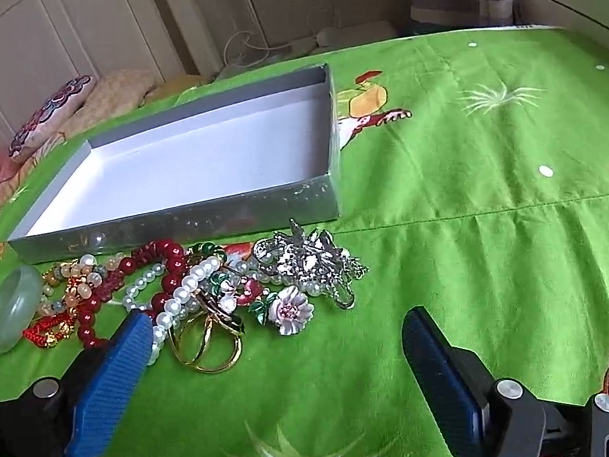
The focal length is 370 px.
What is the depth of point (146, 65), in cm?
109.6
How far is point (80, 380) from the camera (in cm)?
7.4
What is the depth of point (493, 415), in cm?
6.3
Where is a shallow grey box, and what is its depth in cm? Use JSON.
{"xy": [243, 159], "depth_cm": 28.6}
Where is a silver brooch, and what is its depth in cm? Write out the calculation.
Position in the image: (303, 259)
Opposite edges: (264, 239), (357, 279)
Apparent size = √((357 - 264)² + (279 - 239)²) = 101 px
Actual size ≈ 5.1 cm
Depth = focal length · actual size / apparent size = 370 · 5.1 / 101 = 18.7 cm
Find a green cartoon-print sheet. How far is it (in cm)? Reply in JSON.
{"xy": [524, 189], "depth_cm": 17.1}
